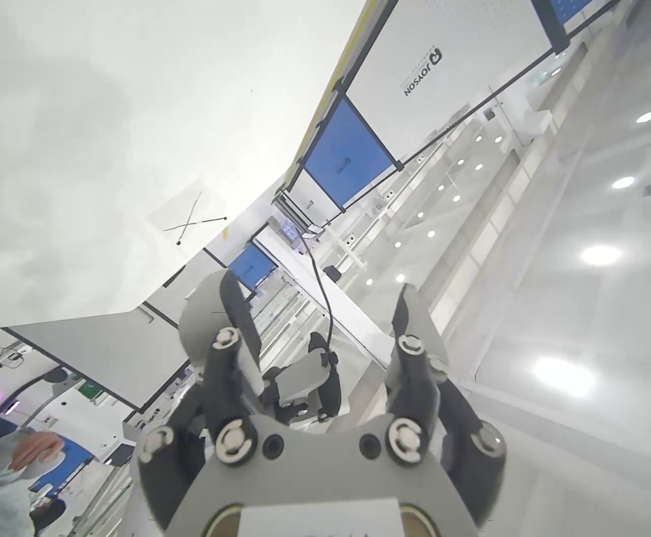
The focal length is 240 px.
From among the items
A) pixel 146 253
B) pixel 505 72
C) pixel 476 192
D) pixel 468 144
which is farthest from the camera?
pixel 468 144

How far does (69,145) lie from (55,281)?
20.8cm

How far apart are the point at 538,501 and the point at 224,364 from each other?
336.3cm

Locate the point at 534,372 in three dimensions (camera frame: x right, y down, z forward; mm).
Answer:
(2395, 1026, 2510)

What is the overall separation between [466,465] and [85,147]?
287 mm

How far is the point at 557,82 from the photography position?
4.17m

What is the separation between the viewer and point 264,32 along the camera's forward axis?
219 mm

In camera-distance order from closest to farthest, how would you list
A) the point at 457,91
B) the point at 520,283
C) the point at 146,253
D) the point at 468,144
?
the point at 146,253, the point at 457,91, the point at 520,283, the point at 468,144

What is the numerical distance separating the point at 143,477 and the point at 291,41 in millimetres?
390

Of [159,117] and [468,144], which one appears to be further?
[468,144]

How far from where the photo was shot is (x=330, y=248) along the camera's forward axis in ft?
15.88

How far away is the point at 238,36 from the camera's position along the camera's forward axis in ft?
0.65

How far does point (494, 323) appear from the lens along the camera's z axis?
10.215 ft

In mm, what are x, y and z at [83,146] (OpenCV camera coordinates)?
(-176, -100, 168)

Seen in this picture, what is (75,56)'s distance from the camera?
4.58 inches

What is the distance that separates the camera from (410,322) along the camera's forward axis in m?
0.10

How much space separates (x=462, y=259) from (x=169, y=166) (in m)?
4.24

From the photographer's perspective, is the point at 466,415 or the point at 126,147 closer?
the point at 466,415

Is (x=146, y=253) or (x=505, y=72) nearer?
(x=146, y=253)

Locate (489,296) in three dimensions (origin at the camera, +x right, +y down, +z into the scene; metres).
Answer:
(2.491, 0.241, 3.369)

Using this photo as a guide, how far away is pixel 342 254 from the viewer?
194.65 inches

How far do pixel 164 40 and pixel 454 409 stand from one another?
26.5cm

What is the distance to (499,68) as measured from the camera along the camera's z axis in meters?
1.37
